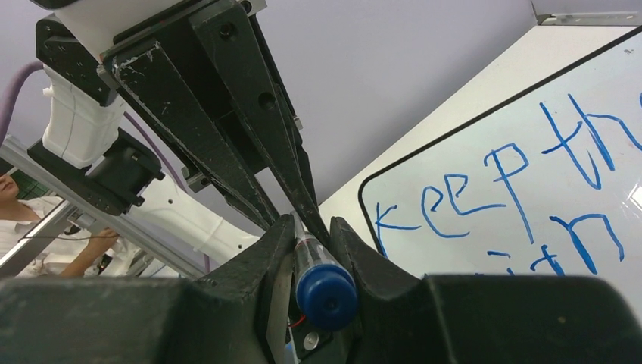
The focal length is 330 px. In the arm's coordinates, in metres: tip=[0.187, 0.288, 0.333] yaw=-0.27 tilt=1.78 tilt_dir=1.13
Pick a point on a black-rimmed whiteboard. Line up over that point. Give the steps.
Black-rimmed whiteboard: at (484, 258)
Where the gripper would land: (311, 222)
Error right in the image ≈ 0.047 m
Error up in the image ≈ 0.108 m, after correcting for the viewing angle (in raw pixels, the point is below the landing spot)
Image right, in the arm's axes = (cos(yaw), sin(yaw)) = (cos(-0.27), sin(-0.27)) = (0.964, -0.267)
Image up, in the arm's axes = (-sin(yaw), cos(yaw)) = (0.267, 0.964)
Move = error right × image right + error up × image up = 0.047 × (0.964, -0.267) + 0.108 × (0.267, 0.964) = (0.074, 0.092) m
Target = tip + move = (0.187, 0.288) + (0.074, 0.092) = (0.261, 0.380) m
Distance to move = √(0.074² + 0.092²) = 0.118 m
Lined up already (within 0.02 m)? 0.118 ≥ 0.02, so no
